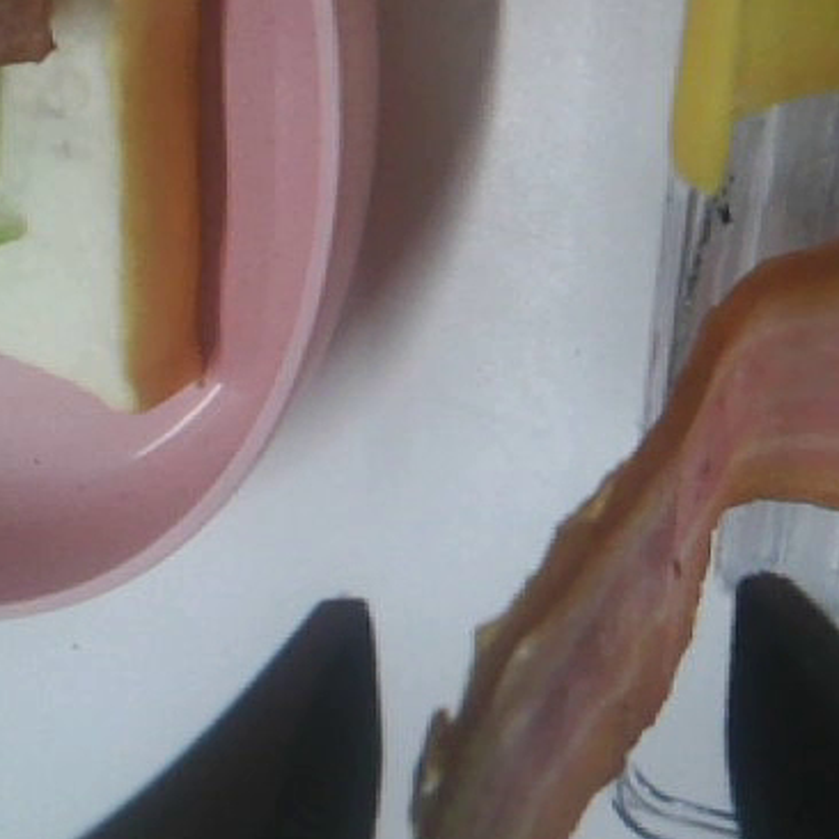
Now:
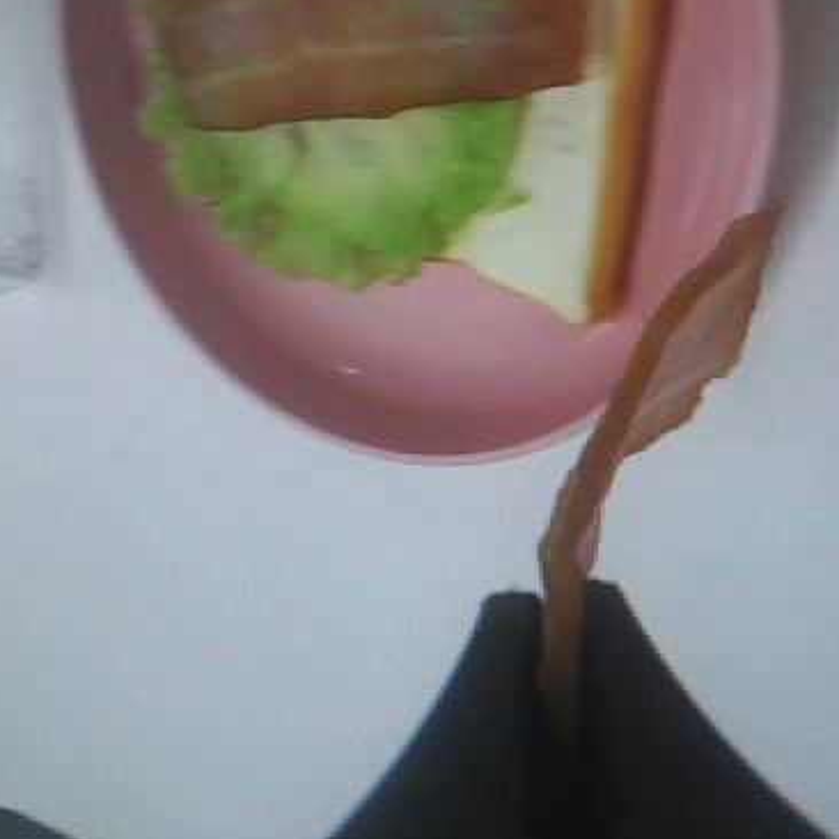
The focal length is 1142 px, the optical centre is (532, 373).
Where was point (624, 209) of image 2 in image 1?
[181, 236]
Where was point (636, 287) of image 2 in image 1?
[223, 338]
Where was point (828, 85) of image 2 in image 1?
[457, 38]
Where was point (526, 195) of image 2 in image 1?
[16, 227]
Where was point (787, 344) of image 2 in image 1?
[447, 407]
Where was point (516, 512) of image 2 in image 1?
[127, 634]
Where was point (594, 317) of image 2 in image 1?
[153, 397]
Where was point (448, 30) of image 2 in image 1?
out of view
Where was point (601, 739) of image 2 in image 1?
on the gripper
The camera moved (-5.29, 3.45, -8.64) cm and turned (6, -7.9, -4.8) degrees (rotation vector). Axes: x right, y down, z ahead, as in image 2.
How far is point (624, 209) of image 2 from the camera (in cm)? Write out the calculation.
In image 1: (181, 236)
Lens distortion: small
Without the rotation = (181, 236) rotated by (-6, 7.9, 4.8) degrees = (357, 337)
Disparity in x = 357 − 624 = -267 px
Pixels from centre = 357 − 532 = -175 px
Depth = (focal length × move right − pixels from centre × move ahead) / disparity = (1142 × (-5.29) − (-175) × (-8.64)) / (-267) = (-6041.18 − 1512) / (-267) = -7553.18 / (-267) = 28.3 cm
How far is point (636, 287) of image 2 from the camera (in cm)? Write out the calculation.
In image 1: (223, 338)
Lens distortion: small
Without the rotation = (223, 338) rotated by (-6, 7.9, 4.8) degrees = (386, 439)
Disparity in x = 386 − 636 = -250 px
Pixels from centre = 386 − 532 = -146 px
Depth = (focal length × move right − pixels from centre × move ahead) / disparity = (1142 × (-5.29) − (-146) × (-8.64)) / (-250) = (-6041.18 − 1261.44) / (-250) = -7302.62 / (-250) = 29.2 cm
